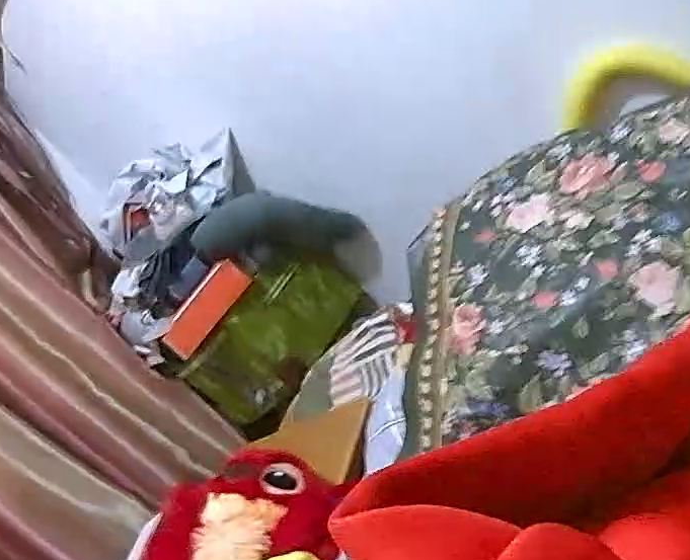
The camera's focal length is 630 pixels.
distance the spot at (263,106) and the spot at (499,312)
Use m. No need to be exact. Leave out the unit. 1.3
What's the distance to the spot at (352,345) from the camera position? Use m. No need to be exact. Leave out the unit. 1.2
Going by depth from the camera, is the spot at (389,99) the nearer one relative to the spot at (499,312)? No
